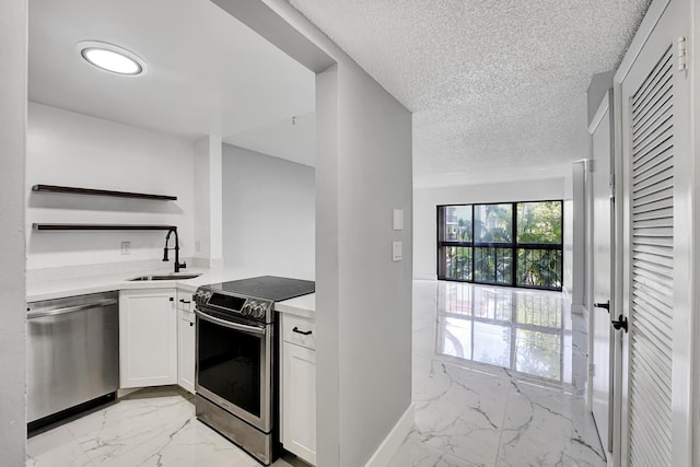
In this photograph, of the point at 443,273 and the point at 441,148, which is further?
the point at 443,273

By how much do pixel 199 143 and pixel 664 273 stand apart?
371cm

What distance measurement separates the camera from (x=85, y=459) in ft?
5.82

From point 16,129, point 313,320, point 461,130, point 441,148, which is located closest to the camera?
point 16,129

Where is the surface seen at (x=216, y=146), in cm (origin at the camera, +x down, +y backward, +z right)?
(-94, -324, -144)

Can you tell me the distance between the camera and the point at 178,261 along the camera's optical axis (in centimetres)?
311

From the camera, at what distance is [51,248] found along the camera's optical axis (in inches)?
95.7

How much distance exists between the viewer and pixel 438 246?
25.3 ft

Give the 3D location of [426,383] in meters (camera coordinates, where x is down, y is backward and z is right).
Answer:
(1.34, -2.70, 0.68)

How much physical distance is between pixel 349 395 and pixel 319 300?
19.6 inches

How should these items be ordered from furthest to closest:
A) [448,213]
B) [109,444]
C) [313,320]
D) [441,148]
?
1. [448,213]
2. [441,148]
3. [109,444]
4. [313,320]

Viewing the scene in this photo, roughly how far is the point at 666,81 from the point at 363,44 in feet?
3.74

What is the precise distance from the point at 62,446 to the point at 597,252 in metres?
3.61

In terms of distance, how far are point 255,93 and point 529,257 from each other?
6.57 meters

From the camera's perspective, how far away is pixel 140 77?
1.98 meters

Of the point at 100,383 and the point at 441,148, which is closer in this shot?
the point at 100,383

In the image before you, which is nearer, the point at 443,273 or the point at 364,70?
the point at 364,70

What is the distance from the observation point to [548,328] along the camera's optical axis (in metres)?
4.04

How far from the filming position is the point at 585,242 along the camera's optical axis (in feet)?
14.5

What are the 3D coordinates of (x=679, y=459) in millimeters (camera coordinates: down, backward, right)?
(663, -881, 966)

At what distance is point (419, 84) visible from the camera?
1.78 metres

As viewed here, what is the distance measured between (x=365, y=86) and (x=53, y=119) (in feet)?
8.62

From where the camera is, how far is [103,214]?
2.72 m
